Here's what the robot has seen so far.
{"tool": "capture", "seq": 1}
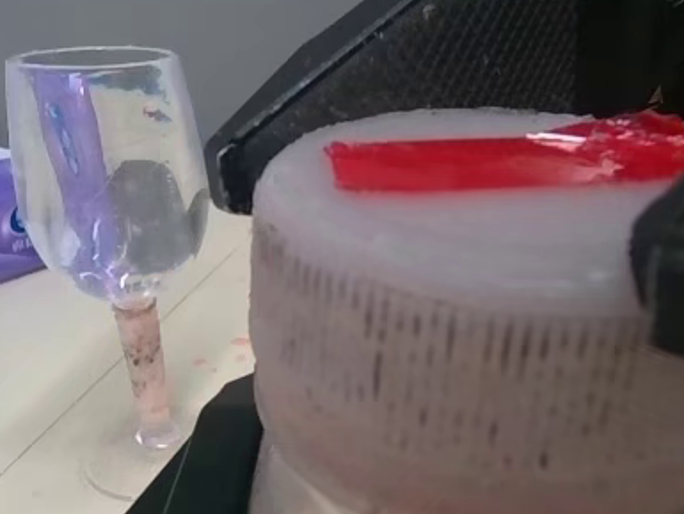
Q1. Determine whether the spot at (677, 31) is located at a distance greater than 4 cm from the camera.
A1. yes

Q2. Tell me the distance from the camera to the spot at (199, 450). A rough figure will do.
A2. 7 cm, roughly.

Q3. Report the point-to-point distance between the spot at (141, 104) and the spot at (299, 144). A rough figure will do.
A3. That's roughly 20 cm.

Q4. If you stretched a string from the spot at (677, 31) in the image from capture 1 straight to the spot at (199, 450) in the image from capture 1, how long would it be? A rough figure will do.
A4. Straight line: 8 cm.

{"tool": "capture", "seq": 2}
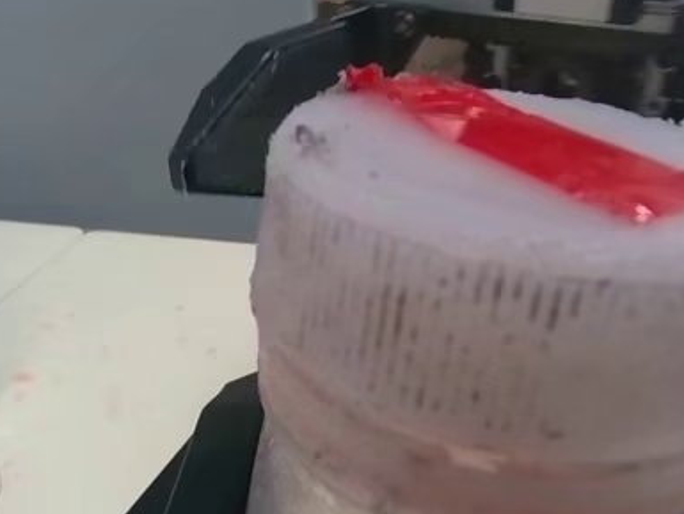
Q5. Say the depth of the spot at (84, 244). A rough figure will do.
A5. Maybe 59 cm.

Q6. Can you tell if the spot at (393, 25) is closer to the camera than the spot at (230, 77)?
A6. no

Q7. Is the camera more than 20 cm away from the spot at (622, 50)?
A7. no

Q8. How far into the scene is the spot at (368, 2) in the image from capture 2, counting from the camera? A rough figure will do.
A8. It's 15 cm away.

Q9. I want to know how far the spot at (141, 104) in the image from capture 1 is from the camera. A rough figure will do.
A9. Looks like 25 cm.

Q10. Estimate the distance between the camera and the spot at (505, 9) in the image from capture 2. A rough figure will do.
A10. I'd estimate 15 cm.

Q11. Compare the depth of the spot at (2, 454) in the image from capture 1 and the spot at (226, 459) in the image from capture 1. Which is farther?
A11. The spot at (2, 454) in the image from capture 1, I'd say.

